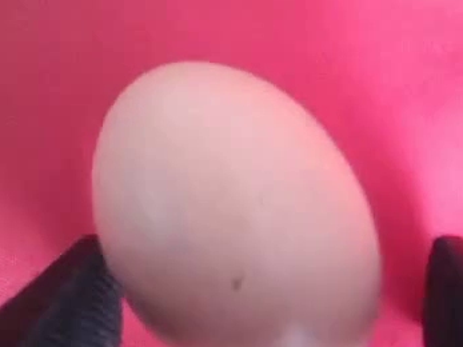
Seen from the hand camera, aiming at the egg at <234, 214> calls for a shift up.
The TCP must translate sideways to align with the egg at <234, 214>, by 0.7 centimeters to the left.
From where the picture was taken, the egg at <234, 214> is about 10.0 centimeters away.
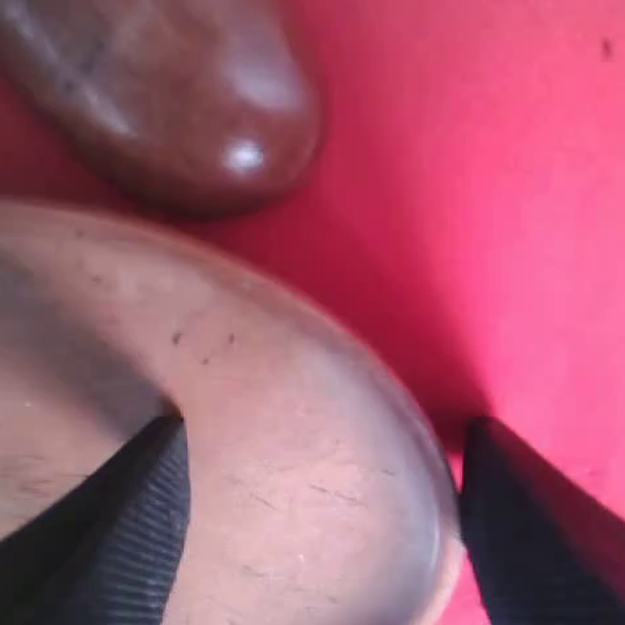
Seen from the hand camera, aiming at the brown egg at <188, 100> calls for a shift up.
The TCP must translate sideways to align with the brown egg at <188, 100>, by 1.9 centimeters to the left.
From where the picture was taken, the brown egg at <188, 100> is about 8.3 centimeters away.
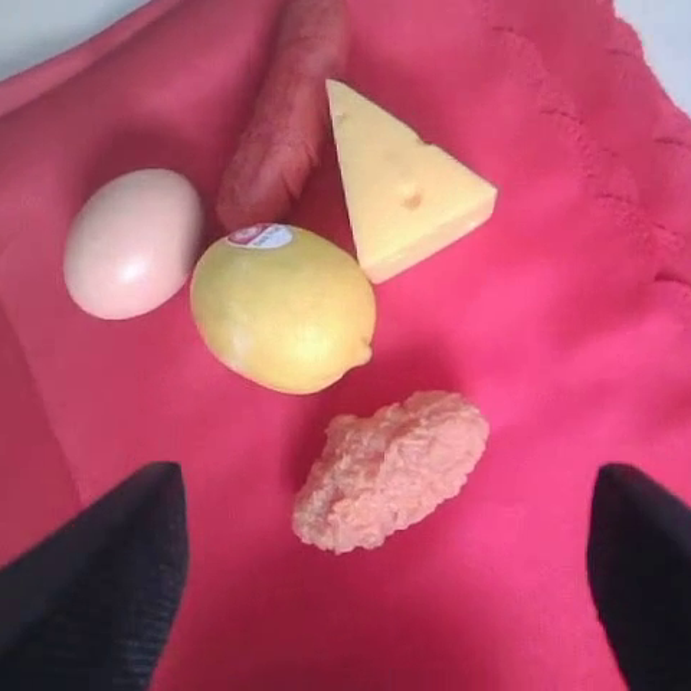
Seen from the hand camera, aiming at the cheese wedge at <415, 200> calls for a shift up.
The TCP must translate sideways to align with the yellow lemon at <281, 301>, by 3.1 centimeters to the left.
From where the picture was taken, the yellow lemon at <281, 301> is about 20.9 centimeters away.
